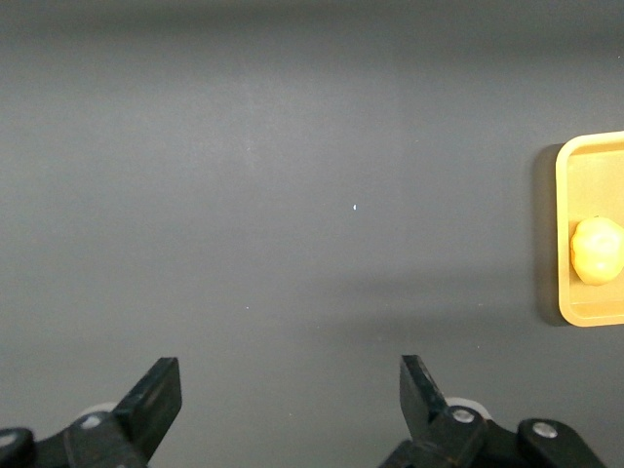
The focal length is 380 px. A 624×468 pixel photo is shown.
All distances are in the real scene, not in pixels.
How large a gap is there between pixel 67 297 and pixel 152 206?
20.1 cm

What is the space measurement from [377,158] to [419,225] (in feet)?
0.37

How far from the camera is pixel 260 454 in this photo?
0.60 metres

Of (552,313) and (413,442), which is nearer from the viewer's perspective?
(413,442)

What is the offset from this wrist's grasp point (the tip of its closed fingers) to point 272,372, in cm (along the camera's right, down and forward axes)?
(-5.6, 14.6, 42.0)

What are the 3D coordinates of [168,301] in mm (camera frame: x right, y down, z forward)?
(-224, 97, 575)

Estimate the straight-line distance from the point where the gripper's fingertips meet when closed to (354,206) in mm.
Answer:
402

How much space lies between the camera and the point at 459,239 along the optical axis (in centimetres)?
54.6

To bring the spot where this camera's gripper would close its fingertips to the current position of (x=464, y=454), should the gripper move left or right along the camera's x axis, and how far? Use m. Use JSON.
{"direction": "right", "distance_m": 0.046}

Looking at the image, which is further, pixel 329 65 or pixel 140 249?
pixel 140 249

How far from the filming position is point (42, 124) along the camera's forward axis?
545mm

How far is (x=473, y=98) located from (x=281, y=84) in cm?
26.8

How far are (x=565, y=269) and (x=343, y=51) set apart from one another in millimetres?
430

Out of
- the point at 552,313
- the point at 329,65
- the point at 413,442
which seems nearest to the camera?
the point at 413,442

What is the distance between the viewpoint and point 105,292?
57.6 centimetres

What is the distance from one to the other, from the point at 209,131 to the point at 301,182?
0.497 feet

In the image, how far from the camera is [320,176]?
0.54 m

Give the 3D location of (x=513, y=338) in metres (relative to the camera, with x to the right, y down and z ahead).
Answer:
(0.298, 0.151, 0.563)

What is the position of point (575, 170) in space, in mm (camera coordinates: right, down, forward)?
(365, -95, 525)

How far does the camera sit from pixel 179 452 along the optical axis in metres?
0.61

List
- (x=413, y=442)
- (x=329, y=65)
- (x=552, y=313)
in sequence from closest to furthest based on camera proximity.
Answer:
(x=413, y=442) < (x=329, y=65) < (x=552, y=313)

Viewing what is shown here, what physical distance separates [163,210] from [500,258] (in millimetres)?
499

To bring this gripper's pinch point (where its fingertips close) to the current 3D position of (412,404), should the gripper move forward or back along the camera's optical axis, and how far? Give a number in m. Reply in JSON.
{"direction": "back", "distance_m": 0.033}

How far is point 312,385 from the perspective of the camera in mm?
585

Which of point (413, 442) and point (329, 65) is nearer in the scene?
point (413, 442)

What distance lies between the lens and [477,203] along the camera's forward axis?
539mm

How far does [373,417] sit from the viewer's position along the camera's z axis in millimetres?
588
